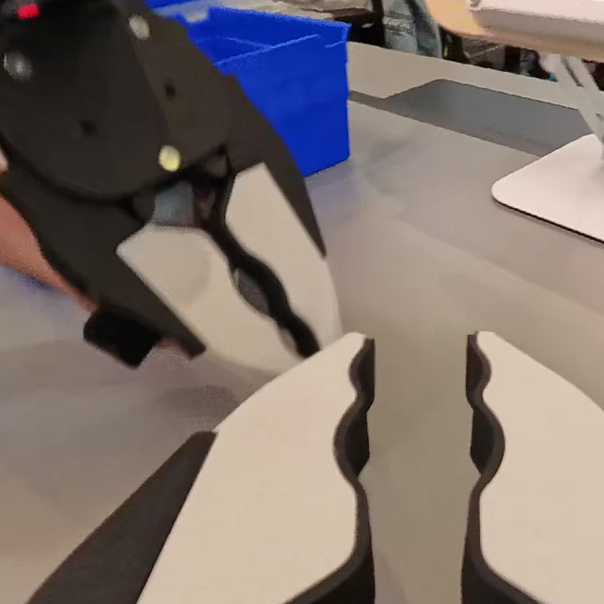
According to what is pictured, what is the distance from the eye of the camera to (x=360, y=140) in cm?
54.9

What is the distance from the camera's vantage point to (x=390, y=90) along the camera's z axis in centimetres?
67.2

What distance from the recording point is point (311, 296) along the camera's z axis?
0.21 m

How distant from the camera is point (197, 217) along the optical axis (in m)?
0.23

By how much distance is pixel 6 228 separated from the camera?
8.62 inches

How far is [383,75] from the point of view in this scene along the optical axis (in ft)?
2.37

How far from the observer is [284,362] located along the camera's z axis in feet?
0.66

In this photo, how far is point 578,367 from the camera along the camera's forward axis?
0.25 m

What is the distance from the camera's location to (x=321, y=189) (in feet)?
1.55

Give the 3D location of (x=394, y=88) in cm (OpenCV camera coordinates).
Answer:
(12.2, -24.5, 67.0)
